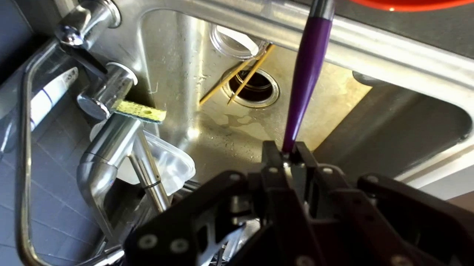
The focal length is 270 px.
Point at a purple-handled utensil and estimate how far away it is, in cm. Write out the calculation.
Pixel: (310, 61)
Opposite edges: (293, 72), (318, 78)
Size in the image = √((318 − 293)² + (78 − 72)²) = 26 px
Real size ≈ 1.2 cm
Distance from the camera = focal length × real size / size in the image = 270 × 1.2 / 26 = 12.5 cm
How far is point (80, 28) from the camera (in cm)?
26.1
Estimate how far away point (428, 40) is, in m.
0.213
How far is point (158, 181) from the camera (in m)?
0.457
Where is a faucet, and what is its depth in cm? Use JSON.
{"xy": [100, 163], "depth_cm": 39.6}
